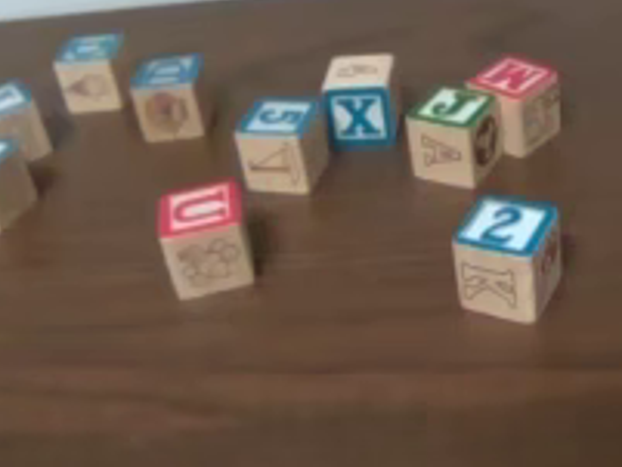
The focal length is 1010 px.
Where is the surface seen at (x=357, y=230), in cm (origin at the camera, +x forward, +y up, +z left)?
(41.2, 0.2, -2.0)

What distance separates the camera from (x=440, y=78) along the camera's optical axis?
50.1cm

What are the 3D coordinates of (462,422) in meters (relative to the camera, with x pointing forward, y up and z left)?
(0.321, -0.059, -0.049)

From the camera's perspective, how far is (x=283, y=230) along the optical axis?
16.60 inches

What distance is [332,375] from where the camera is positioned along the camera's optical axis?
1.144 feet

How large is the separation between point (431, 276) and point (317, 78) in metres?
0.18

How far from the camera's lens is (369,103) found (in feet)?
1.47

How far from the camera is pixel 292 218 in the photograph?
1.399 feet

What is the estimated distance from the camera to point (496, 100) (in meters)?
0.42

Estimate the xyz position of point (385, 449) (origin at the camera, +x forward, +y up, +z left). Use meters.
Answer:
(0.320, -0.067, -0.024)

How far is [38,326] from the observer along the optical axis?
1.315 ft

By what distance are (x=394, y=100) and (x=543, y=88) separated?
69 millimetres

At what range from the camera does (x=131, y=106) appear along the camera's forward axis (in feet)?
1.75

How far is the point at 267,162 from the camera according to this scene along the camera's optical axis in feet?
1.43
